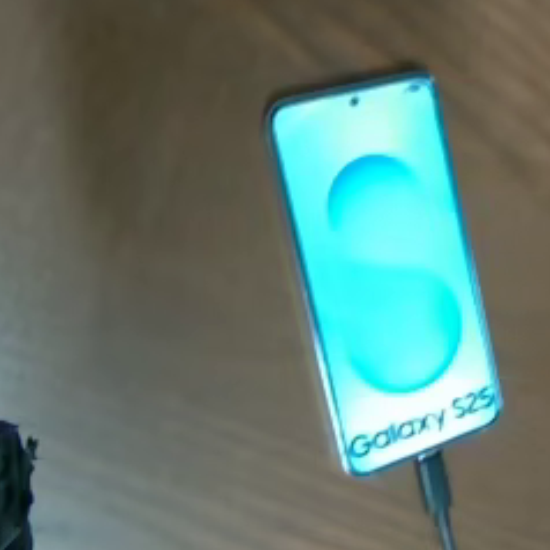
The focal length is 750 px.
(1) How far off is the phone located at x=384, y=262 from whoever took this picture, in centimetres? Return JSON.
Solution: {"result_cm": 28.7}
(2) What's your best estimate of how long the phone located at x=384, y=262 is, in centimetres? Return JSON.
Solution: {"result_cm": 14.6}
